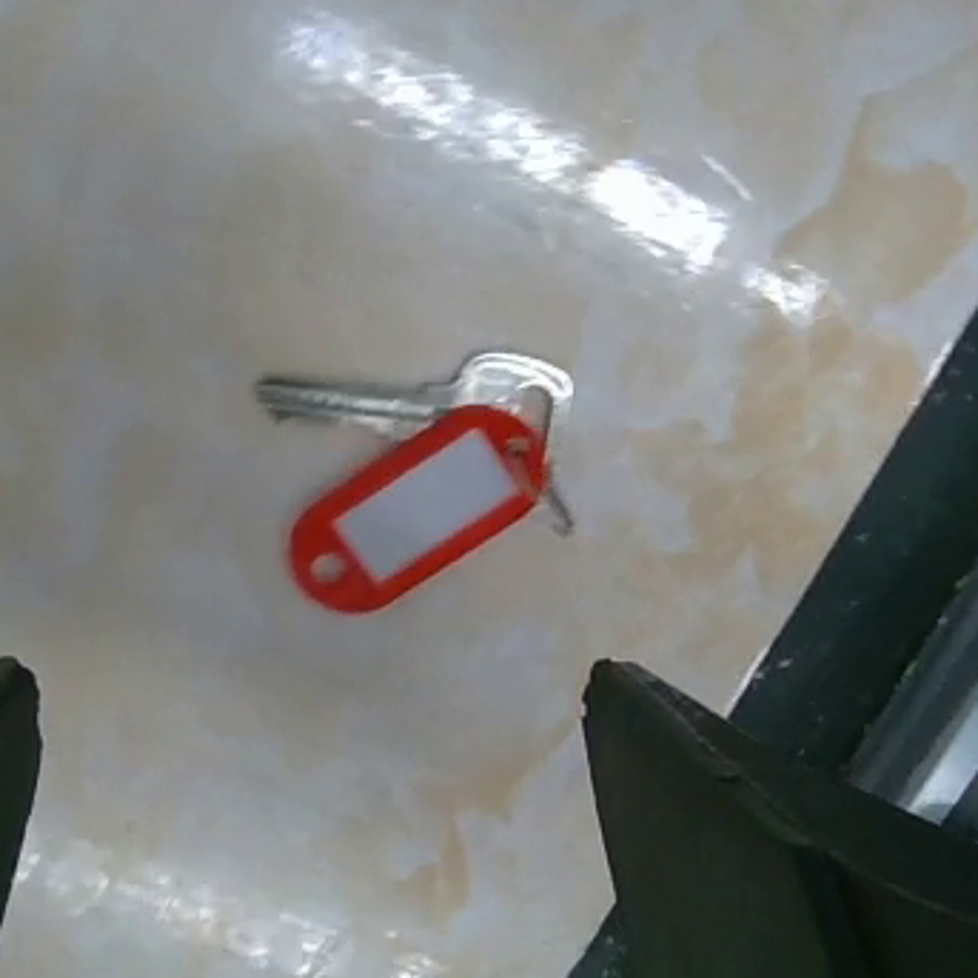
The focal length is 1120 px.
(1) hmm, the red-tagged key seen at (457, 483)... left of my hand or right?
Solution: right
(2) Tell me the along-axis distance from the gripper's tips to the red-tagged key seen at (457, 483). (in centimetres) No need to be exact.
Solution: 5 centimeters
